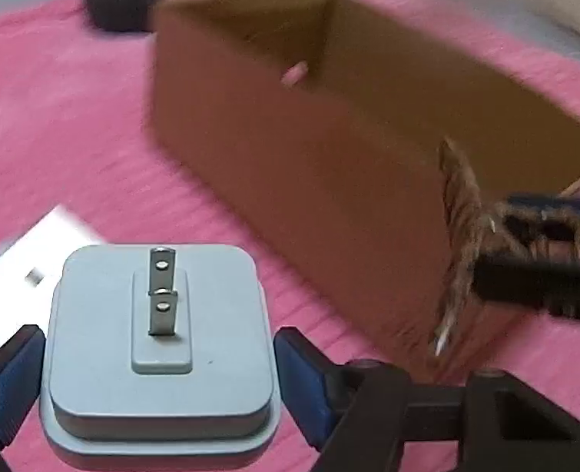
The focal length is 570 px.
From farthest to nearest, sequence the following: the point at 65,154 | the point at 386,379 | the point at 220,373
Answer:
the point at 65,154
the point at 220,373
the point at 386,379

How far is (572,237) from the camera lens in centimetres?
18.2

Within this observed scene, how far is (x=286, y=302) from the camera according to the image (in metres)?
0.393

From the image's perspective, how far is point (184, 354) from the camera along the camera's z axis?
12.8 centimetres

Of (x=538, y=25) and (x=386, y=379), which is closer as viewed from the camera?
(x=386, y=379)

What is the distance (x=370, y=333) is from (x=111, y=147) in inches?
11.43

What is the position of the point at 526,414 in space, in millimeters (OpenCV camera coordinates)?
(41, 30, 88)

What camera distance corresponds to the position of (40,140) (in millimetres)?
488

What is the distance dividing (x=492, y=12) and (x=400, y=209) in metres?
0.934

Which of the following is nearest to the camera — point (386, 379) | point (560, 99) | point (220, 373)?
point (386, 379)

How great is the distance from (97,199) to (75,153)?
7.0 cm

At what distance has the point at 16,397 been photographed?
0.109 m

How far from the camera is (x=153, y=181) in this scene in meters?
0.470

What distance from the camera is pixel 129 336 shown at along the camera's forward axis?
0.433ft

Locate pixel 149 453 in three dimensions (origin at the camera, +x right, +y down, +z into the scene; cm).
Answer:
(-3.0, 5.0, 12.0)

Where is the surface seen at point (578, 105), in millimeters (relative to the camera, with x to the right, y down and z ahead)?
(436, -178, 756)

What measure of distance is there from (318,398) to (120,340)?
0.164 feet

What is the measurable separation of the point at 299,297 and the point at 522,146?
23.4cm

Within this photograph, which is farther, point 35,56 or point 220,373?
point 35,56

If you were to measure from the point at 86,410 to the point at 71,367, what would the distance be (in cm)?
1.3

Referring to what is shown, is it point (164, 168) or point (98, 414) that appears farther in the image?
point (164, 168)

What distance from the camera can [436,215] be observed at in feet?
0.957

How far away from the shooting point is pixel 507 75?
44.9 cm
